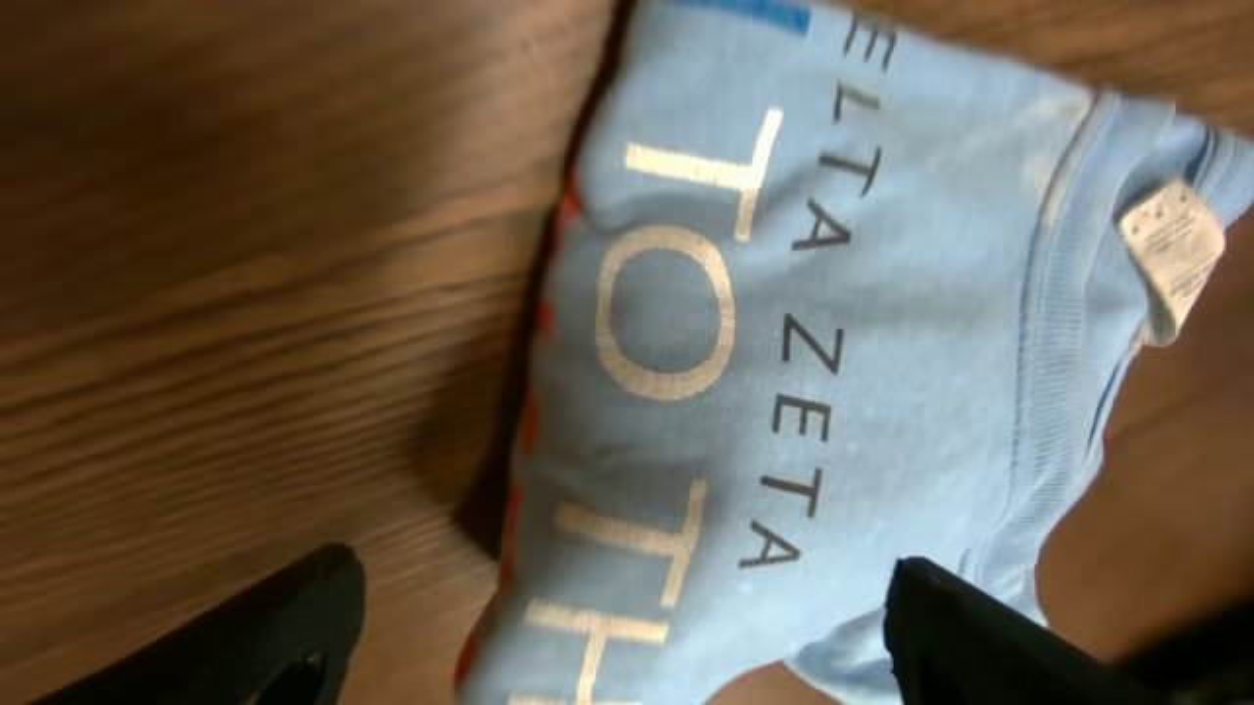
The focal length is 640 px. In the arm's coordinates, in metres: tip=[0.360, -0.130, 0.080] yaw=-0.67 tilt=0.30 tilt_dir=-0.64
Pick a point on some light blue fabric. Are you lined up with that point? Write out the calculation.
Light blue fabric: pixel (982, 294)
Spot straight below the gripper: (553, 403)
Error right in the image ≈ 0.109 m
Error up in the image ≈ 0.017 m
Image right, in the arm's axes = (cos(yaw), sin(yaw)) = (cos(-0.67), sin(-0.67)) = (0.784, -0.621)
Image up, in the arm's axes = (-sin(yaw), cos(yaw)) = (0.621, 0.784)
Move = error right · image right + error up · image up = 0.109 · (0.784, -0.621) + 0.017 · (0.621, 0.784) = (0.096, -0.054) m
Target = tip + move = (0.360, -0.130) + (0.096, -0.054) = (0.456, -0.184) m
Length of the move = √(0.096² + (-0.054)²) = 0.110 m
Lined up (within 0.02 m)? 0.110 ≥ 0.02, so no
